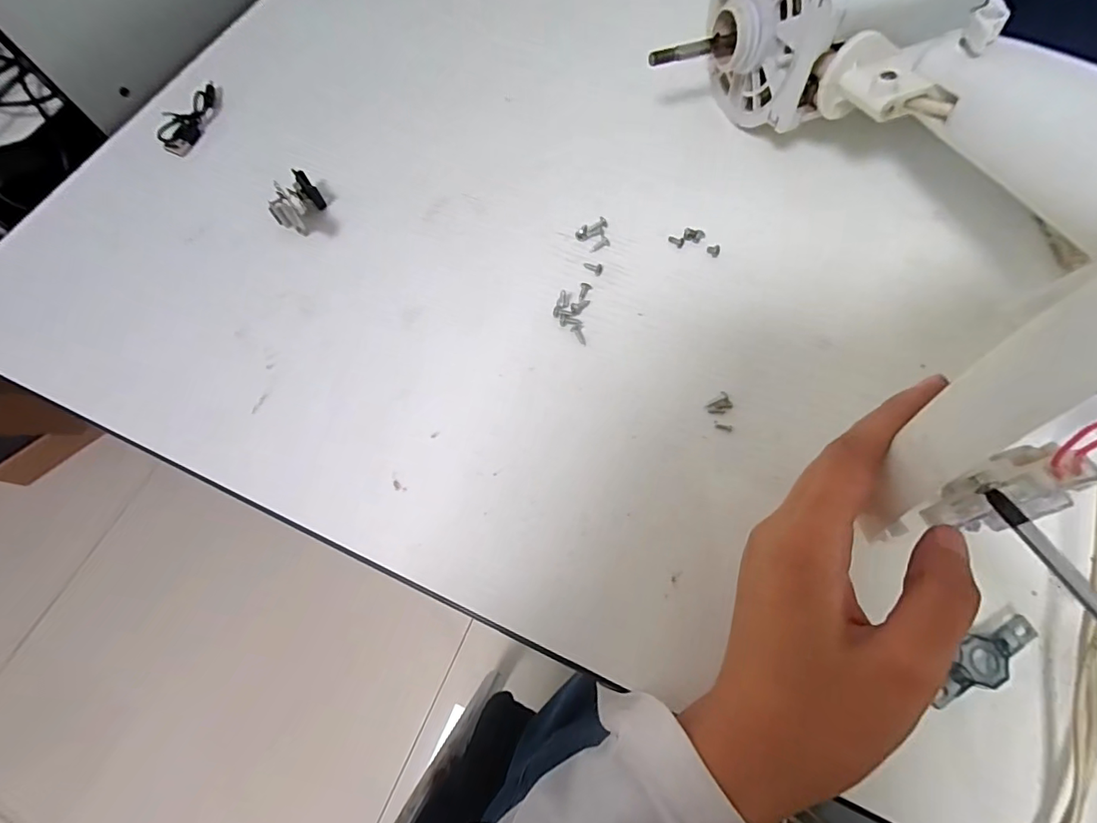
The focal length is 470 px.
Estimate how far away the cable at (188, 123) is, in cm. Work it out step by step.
Edges: (213, 83), (163, 148)
Real size ≈ 6.3 cm
Size in pixels = sqrt((213 - 163)^2 + (148 - 83)^2) = 82 px
Depth = focal length * real size / size in pixels = 470 * 6.3 / 82 = 36.1 cm
